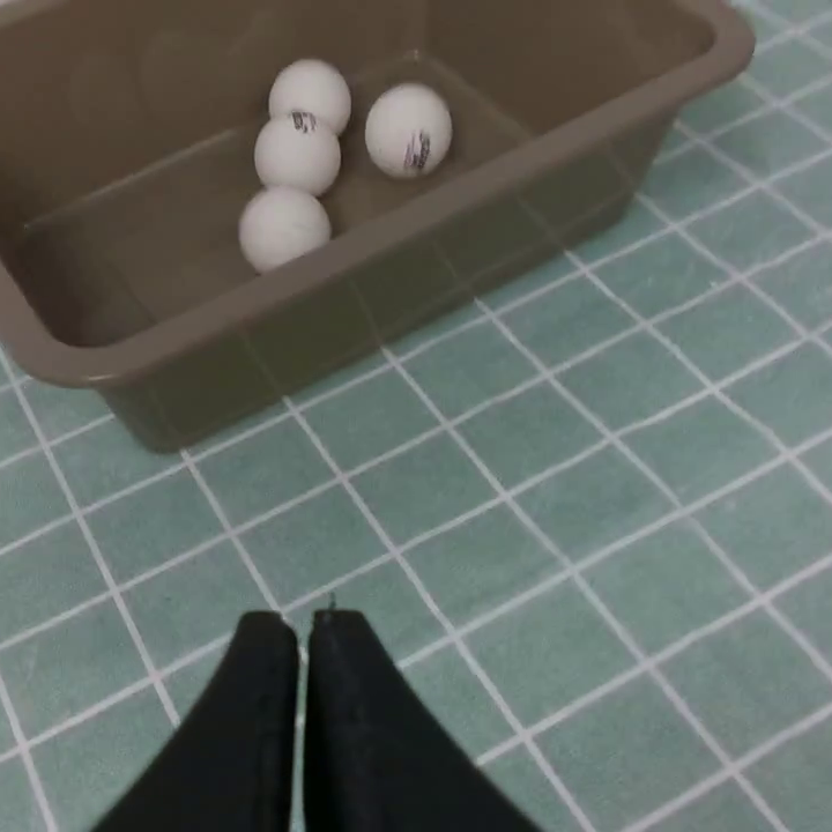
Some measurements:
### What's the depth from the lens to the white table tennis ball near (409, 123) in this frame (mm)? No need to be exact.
462mm.

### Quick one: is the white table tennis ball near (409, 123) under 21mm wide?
Nope.

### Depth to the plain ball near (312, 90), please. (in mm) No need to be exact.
481mm.

